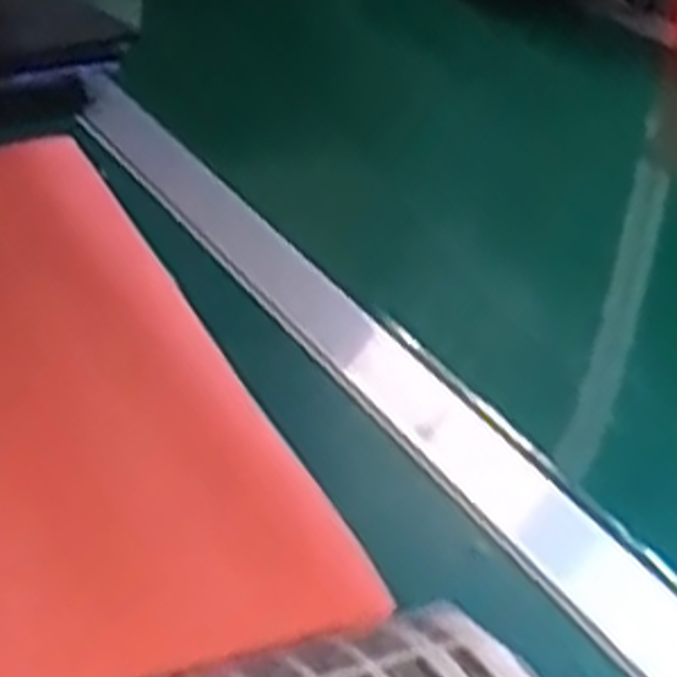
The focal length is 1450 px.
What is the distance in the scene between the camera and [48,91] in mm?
864

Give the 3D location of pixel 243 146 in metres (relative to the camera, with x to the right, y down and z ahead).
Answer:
(-0.095, -0.191, 1.440)

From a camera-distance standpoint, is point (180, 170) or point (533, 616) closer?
point (533, 616)

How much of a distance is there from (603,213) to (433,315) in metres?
0.20

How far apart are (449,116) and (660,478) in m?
0.40

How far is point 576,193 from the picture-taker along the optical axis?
1396 millimetres

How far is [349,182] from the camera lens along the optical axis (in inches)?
57.41

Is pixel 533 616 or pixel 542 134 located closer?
pixel 533 616

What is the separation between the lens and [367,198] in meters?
1.46

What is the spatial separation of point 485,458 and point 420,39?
40.3cm

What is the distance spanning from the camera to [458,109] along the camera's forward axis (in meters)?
1.41

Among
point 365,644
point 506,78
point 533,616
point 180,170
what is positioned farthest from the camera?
point 506,78

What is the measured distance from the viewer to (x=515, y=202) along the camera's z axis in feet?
4.65

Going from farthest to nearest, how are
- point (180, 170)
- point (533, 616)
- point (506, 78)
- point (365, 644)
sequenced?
point (506, 78) → point (180, 170) → point (533, 616) → point (365, 644)

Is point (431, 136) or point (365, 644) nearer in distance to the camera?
point (365, 644)

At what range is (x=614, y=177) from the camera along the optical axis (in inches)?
54.30

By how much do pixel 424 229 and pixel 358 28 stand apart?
0.687 feet

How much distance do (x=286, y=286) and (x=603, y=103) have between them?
1.557 feet

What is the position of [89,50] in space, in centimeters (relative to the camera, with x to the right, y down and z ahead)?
(-15.4, -17.8, 89.1)

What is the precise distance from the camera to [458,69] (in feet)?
4.54

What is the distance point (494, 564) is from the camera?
583 millimetres

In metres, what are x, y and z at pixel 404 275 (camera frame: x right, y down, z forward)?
(0.065, -0.064, 1.470)

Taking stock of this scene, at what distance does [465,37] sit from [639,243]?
269 millimetres
